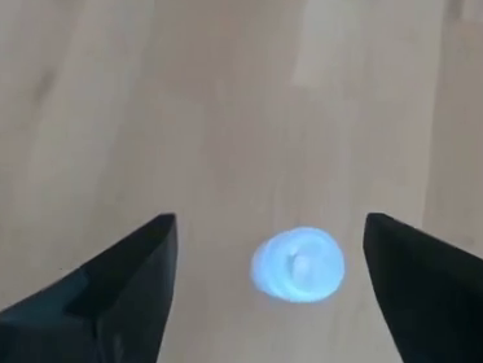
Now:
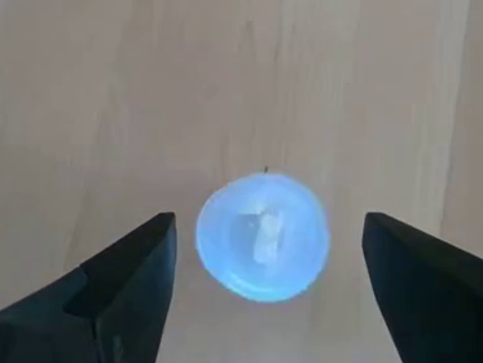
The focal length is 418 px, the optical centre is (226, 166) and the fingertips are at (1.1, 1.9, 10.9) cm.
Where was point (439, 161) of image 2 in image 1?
[416, 219]
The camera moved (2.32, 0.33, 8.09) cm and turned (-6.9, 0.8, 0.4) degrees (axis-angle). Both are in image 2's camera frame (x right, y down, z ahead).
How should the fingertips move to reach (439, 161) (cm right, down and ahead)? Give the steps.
In image 1: (416, 219)
Lens distortion: small
Without the rotation = (416, 219) rotated by (6.9, -0.8, -0.4) degrees = (408, 167)
Disparity in x = 408 - 439 = -31 px
Pixels from centre = 408 - 226 = 182 px
Depth = (focal length * move right - pixels from centre * move ahead) / disparity = (418 * 2.32 - 182 * 8.09) / (-31) = (969.76 - 1472.38) / (-31) = -502.62 / (-31) = 16.2 cm
Right of the camera = (x - centre x) * depth / focal length = (439 - 226) * 16.2 / 418 = 8.3 cm
Down from the camera = (y - centre y) * depth / focal length = (161 - 166) * 16.2 / 418 = -0.2 cm
Offset = (right, down, depth) - fingertips = (8.3, -0.2, 16.2) - (1.1, 1.9, 10.9) = (7.2, -2.1, 5.3) cm
Would the fingertips close on that exact spot? no
